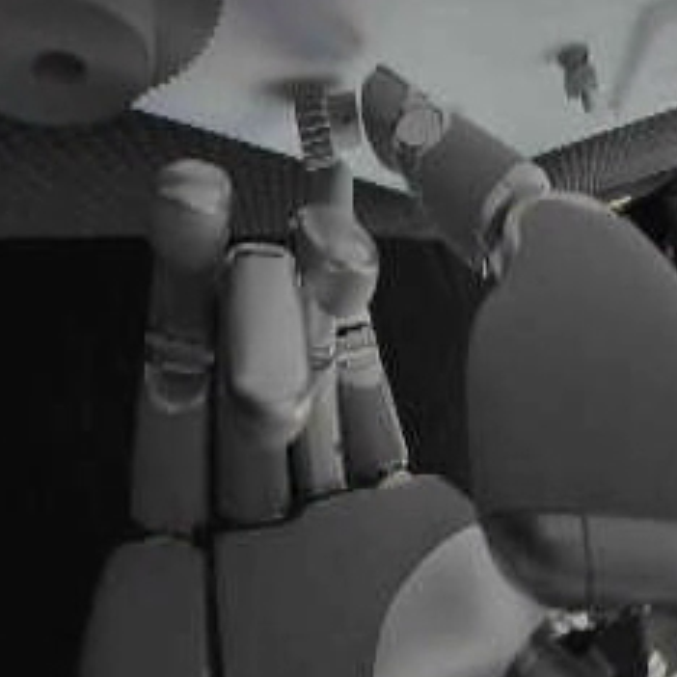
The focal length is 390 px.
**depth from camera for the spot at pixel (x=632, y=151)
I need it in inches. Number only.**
12.7

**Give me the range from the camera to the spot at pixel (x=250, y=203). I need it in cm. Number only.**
23.3

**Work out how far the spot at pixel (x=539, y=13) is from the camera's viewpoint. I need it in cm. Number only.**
9.3

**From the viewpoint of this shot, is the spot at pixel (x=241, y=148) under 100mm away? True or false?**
False

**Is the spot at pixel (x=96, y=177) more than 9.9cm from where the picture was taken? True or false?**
True

